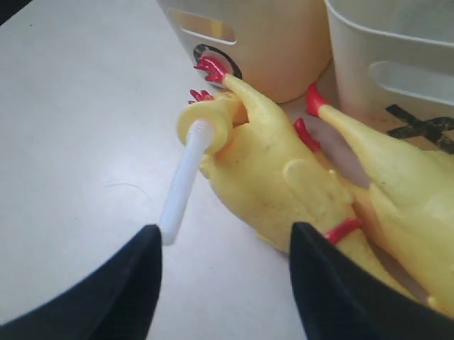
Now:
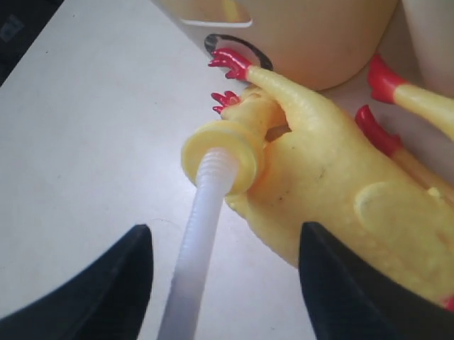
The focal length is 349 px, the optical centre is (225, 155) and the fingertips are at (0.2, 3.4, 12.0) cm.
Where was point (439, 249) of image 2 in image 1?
[327, 202]
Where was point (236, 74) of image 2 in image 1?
[215, 78]
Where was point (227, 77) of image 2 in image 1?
[206, 79]
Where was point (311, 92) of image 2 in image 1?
[267, 98]
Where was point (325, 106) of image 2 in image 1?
[276, 109]
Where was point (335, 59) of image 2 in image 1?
[285, 81]
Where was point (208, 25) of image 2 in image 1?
[201, 36]
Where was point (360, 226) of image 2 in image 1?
[285, 184]
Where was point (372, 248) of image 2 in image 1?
[290, 198]
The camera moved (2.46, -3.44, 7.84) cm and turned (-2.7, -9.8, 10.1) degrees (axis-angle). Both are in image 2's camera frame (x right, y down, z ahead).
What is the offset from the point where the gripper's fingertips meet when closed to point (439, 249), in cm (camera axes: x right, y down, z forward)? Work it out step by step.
Same point in image 1: (327, 202)
Lens distortion: small
Without the rotation = (327, 202) rotated by (2.7, 9.8, -10.1) degrees = (401, 163)
Shift in y = 163 - 249 = -86 px
Pixels from centre = 163 - 155 = 8 px
Depth = (focal length * move down - pixels from centre * move ahead) / shift = (349 * (-3.44) - 8 * 7.84) / (-86) = (-1200.56 - 62.72) / (-86) = -1263.28 / (-86) = 14.7 cm
Right of the camera = (x - centre x) * depth / focal length = (439 - 225) * 14.7 / 349 = 9.0 cm
Down from the camera = (y - centre y) * depth / focal length = (249 - 155) * 14.7 / 349 = 4.0 cm
From the fingertips = (right, down, depth) - fingertips = (9.0, 4.0, 14.7) - (0.2, 3.4, 12.0) = (8.8, 0.6, 2.7) cm
Is that point where the fingertips would close? no
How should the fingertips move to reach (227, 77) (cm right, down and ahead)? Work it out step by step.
Same point in image 1: (206, 79)
Lens distortion: small
Without the rotation = (206, 79) rotated by (2.7, 9.8, -10.1) degrees = (251, 61)
Shift in x = 251 - 227 = 24 px
Pixels from centre = 251 - 225 = 26 px
Depth = (focal length * move right - pixels from centre * move ahead) / shift = (349 * 2.46 - 26 * 7.84) / 24 = (858.54 - 203.84) / 24 = 654.7 / 24 = 27.3 cm
Right of the camera = (x - centre x) * depth / focal length = (227 - 225) * 27.3 / 349 = 0.2 cm
Down from the camera = (y - centre y) * depth / focal length = (77 - 155) * 27.3 / 349 = -6.1 cm
From the fingertips = (right, down, depth) - fingertips = (0.2, -6.1, 27.3) - (0.2, 3.4, 12.0) = (0.0, -9.5, 15.3) cm
Is that point where the fingertips would close? no
